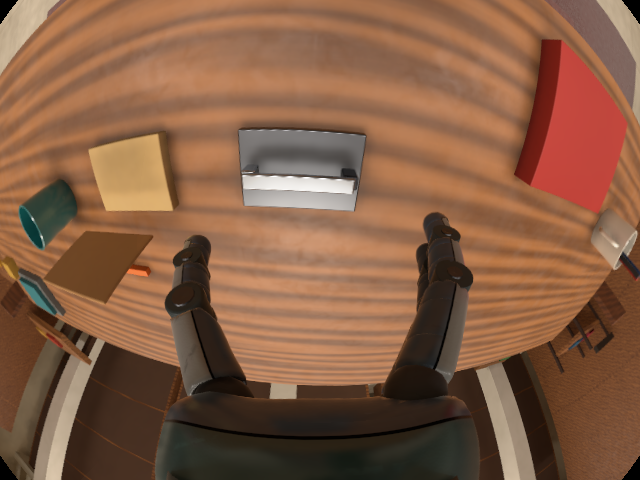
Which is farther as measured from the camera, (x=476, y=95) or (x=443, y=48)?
(x=476, y=95)

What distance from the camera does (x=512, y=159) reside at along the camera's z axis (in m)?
0.225

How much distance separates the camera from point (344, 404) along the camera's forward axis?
0.039m

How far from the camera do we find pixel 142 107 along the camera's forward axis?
0.185 meters

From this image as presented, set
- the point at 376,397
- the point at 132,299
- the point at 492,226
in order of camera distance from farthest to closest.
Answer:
the point at 132,299 > the point at 492,226 > the point at 376,397

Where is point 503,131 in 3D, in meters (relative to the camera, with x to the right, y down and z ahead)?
(0.229, -0.136, 0.204)

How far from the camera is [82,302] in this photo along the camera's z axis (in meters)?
0.441

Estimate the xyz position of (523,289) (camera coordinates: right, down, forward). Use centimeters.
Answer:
(48.4, 11.8, 39.4)

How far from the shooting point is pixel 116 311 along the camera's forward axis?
440mm

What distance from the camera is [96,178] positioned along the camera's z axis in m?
0.212

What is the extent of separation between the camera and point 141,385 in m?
2.085

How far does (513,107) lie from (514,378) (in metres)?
4.443

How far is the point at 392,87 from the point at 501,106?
146 mm

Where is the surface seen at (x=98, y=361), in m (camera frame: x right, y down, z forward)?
(-3.487, 1.913, 2.092)

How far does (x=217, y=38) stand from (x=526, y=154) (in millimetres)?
389

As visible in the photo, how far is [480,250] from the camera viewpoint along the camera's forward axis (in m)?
0.318

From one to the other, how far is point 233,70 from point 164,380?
3.575 metres

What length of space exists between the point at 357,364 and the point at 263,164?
53.7 centimetres

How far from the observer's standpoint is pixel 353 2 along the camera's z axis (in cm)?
13.6

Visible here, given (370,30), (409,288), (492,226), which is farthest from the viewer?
(409,288)

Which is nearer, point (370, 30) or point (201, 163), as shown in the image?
point (370, 30)

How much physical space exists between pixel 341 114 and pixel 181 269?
201 mm

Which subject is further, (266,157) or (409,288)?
(409,288)
